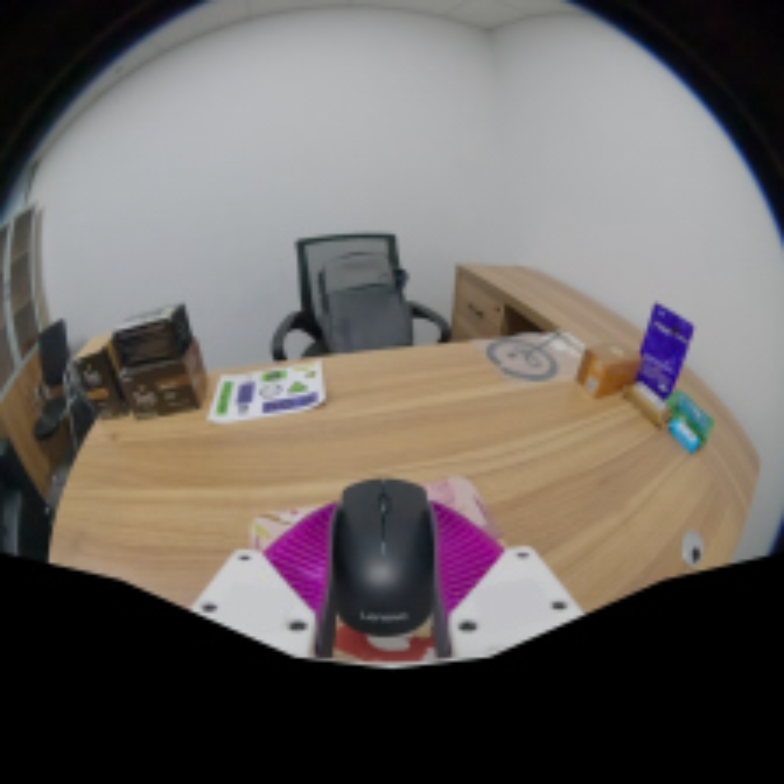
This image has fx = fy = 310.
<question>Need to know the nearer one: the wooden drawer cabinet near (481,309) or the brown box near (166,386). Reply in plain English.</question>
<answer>Of the wooden drawer cabinet near (481,309) and the brown box near (166,386), nearest the camera position is the brown box.</answer>
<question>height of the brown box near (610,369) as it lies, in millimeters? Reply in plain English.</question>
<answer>In this pose, the height of the brown box near (610,369) is 80 millimetres.</answer>
